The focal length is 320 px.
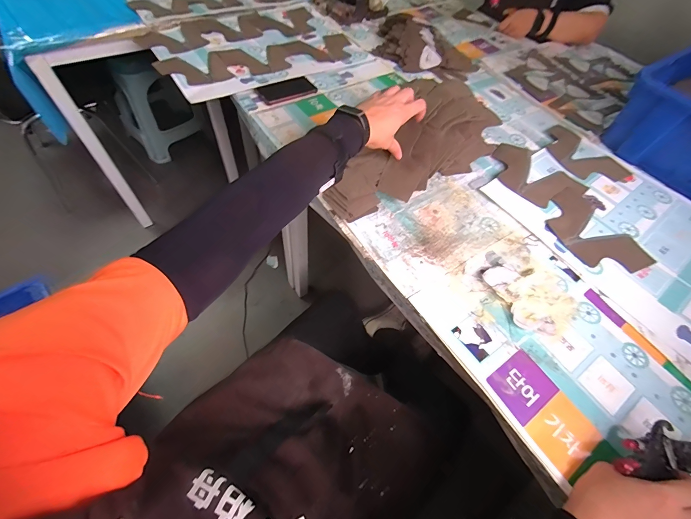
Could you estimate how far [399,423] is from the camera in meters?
0.646

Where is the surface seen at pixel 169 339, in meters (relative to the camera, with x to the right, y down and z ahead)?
(-0.155, 0.071, 0.283)

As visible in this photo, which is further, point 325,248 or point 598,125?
point 325,248

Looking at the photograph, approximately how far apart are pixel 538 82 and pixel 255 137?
0.815 meters

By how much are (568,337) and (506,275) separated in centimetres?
12.9

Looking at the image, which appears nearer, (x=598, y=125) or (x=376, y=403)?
(x=376, y=403)

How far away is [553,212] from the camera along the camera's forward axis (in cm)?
63.5

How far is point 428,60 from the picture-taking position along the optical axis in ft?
2.984

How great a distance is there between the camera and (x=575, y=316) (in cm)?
51.9

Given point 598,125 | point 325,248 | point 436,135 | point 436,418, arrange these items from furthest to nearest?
point 325,248 → point 598,125 → point 436,418 → point 436,135

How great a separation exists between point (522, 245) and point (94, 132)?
1646 mm

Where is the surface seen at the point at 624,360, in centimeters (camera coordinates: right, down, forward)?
(42.2, 15.4, 48.5)

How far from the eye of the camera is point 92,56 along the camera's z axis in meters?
0.963

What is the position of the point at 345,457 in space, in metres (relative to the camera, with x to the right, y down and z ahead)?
(0.001, 0.350, 0.566)

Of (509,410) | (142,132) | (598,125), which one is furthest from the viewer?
(142,132)

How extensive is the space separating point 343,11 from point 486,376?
1.150 metres

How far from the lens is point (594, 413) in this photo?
43.9 cm

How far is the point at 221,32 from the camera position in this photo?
942 mm

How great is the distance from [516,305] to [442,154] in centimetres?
28.9

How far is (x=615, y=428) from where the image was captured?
1.403 ft

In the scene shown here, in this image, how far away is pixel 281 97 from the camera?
776mm

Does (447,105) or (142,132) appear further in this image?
(142,132)

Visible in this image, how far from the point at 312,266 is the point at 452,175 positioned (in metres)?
0.699
